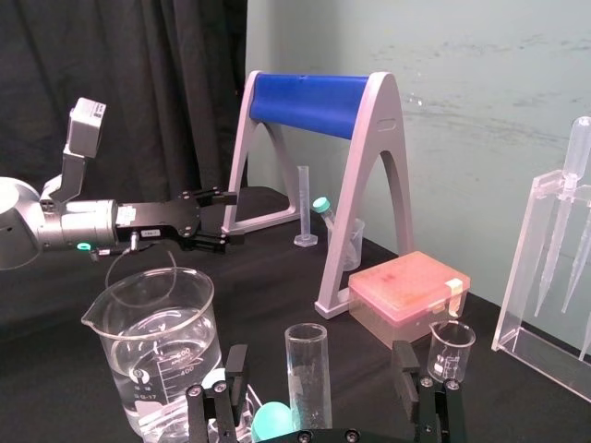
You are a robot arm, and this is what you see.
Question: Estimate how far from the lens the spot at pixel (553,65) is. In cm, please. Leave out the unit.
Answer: 56.2

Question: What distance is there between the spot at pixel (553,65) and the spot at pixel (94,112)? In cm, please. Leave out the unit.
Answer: 64.6

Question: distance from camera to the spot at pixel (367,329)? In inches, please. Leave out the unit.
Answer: 16.7

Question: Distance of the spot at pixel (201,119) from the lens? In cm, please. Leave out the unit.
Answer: 92.9

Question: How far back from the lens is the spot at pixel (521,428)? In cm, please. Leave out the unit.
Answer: 30.3

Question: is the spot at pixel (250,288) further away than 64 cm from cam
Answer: no

